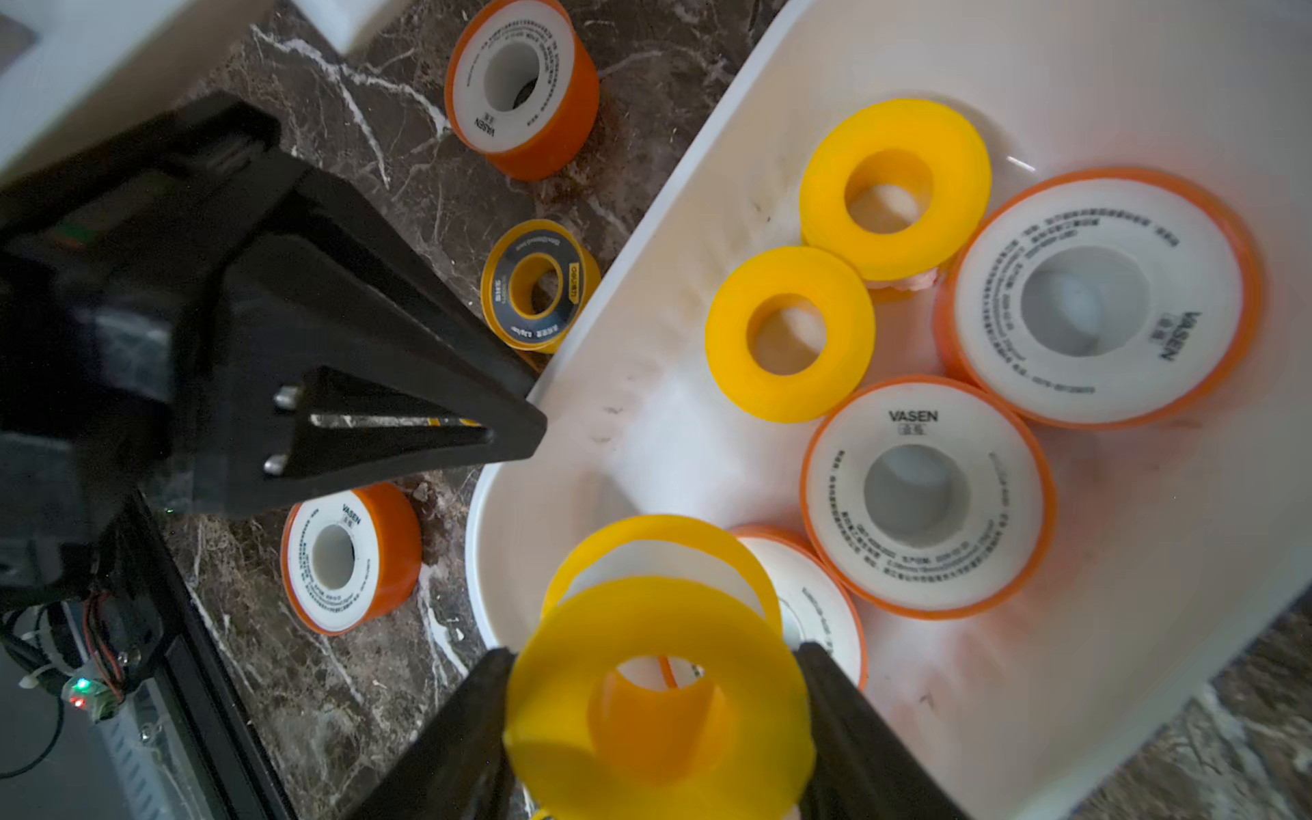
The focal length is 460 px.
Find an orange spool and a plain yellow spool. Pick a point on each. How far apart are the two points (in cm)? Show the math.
Orange spool: at (521, 72), depth: about 22.8 cm
Plain yellow spool: at (904, 143), depth: about 15.3 cm
Offset across the image: about 16.6 cm
Depth offset = 22.8 - 15.3 = 7.5 cm
Distance = sqrt(offset across the image^2 + depth offset^2) = sqrt(16.6^2 + 7.5^2) = 18.2 cm
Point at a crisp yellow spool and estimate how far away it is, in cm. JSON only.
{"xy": [708, 749], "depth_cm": 8.6}
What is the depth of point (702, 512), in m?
0.193
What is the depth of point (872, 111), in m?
0.156
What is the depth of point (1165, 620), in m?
0.104
